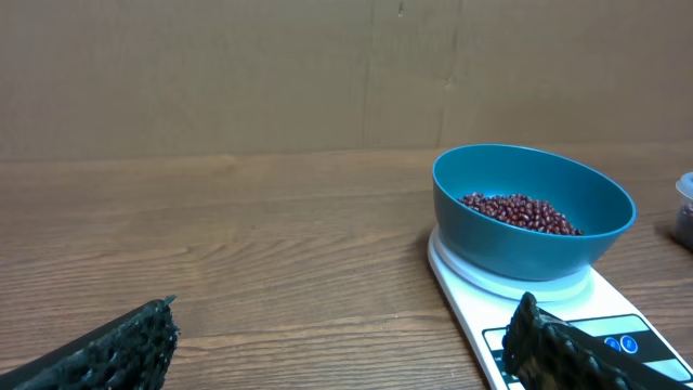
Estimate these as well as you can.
[INFO] axial distance tip to the bowl near 489,168: 0.30 m
[INFO] fingertip-to-bowl near 489,168 lateral offset: 0.16 m right
